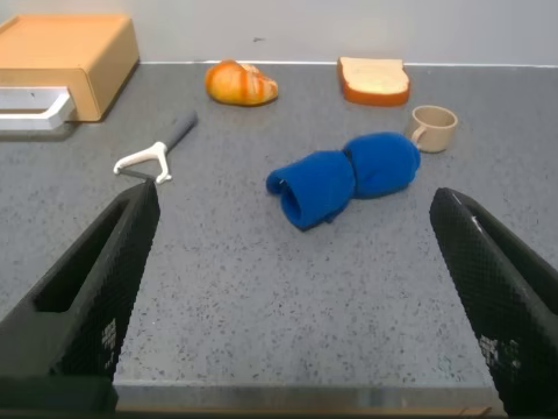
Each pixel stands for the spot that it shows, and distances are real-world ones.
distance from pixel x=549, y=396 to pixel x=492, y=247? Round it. 0.03 m.
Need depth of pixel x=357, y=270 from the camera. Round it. 0.34 m.
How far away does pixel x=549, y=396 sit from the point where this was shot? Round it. 0.07 m.
